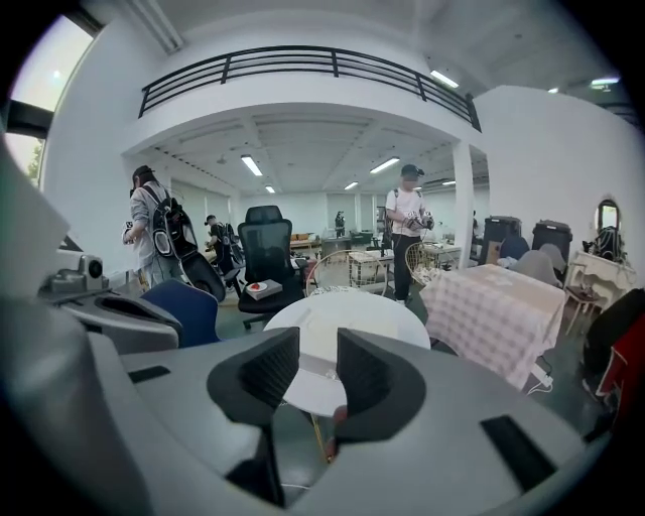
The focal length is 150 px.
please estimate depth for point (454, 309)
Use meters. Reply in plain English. Approximately 0.63 meters.
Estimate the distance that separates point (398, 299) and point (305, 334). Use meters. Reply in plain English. Best guess: 1.66 meters.
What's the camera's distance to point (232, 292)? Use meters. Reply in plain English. Around 2.65 meters.
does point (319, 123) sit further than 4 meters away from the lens nope
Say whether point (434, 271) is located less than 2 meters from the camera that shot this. yep
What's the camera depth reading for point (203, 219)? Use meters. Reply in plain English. 3.73 meters or so.
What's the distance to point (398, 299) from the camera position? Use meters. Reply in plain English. Looks like 1.64 meters.
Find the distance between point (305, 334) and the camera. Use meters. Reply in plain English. 0.32 meters.
